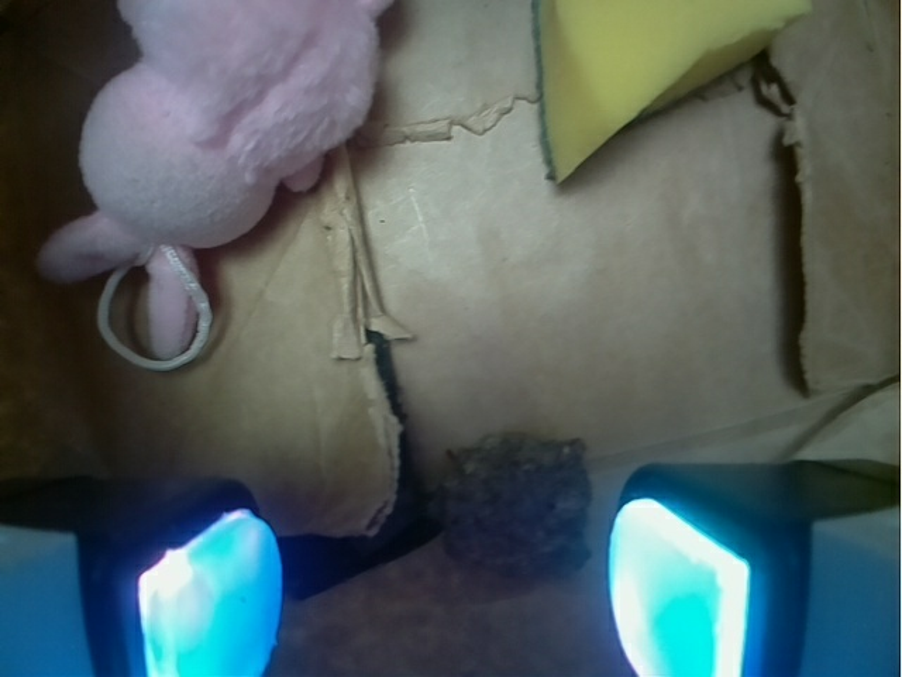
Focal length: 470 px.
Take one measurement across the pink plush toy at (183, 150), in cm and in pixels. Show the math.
Actual size ≈ 4.5 cm
Endpoints: (84, 120), (309, 190)
Size in pixels = √((309 − 84)² + (190 − 120)²) = 236 px
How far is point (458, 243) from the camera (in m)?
0.114
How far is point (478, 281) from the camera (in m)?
0.115
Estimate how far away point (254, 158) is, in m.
0.086
